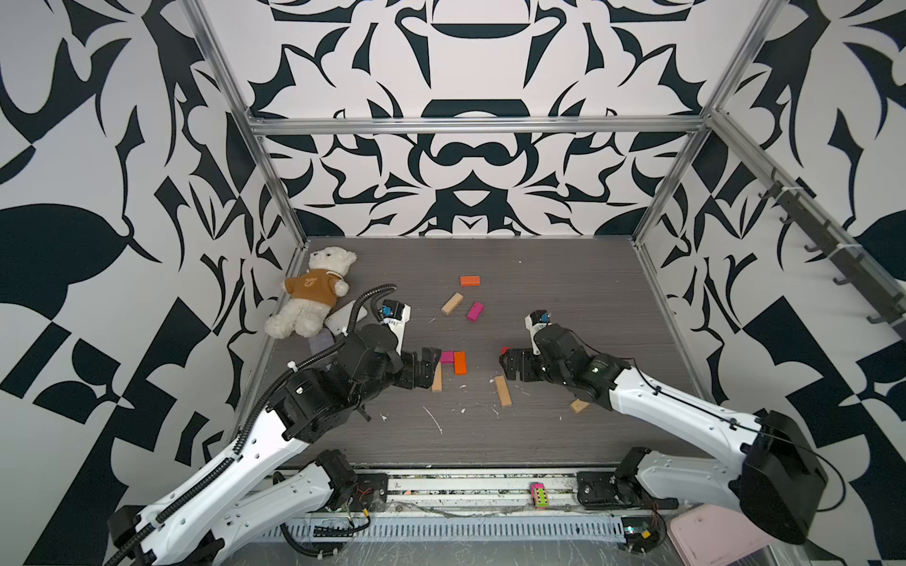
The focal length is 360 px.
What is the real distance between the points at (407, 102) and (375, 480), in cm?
89.8
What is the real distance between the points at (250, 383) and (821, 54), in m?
1.45
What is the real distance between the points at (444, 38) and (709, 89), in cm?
66.9
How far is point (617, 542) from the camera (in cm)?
70.6
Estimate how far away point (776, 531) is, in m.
0.43
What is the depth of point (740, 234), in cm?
84.7
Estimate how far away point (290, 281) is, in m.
1.03
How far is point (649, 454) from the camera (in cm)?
66.2
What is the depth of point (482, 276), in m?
1.11
